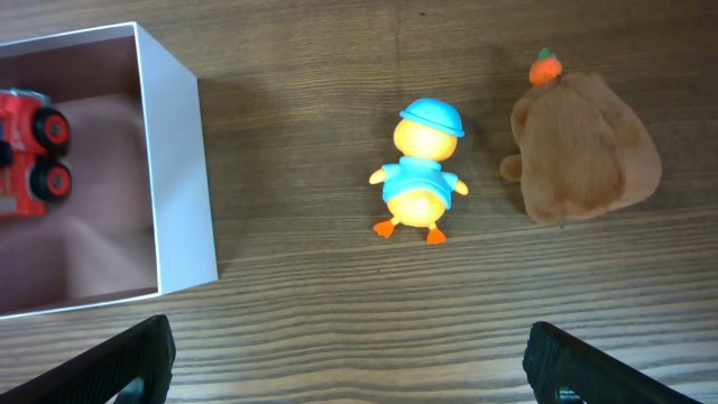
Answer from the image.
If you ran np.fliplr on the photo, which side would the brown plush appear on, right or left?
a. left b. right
a.
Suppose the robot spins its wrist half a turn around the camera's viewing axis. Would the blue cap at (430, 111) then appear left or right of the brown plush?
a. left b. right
b.
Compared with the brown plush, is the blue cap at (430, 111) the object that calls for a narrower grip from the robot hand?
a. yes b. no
a.
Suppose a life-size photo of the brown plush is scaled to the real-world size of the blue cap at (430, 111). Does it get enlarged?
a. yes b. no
b.
